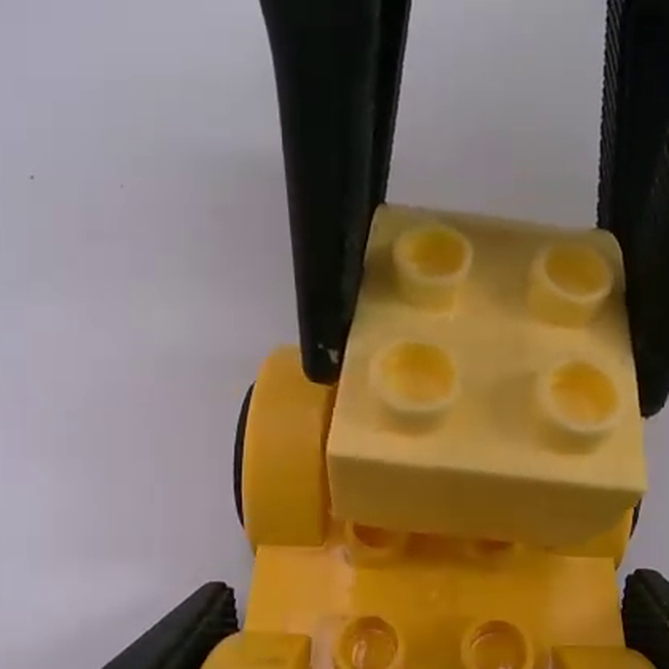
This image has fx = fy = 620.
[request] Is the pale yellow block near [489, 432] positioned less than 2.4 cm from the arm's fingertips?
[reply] no
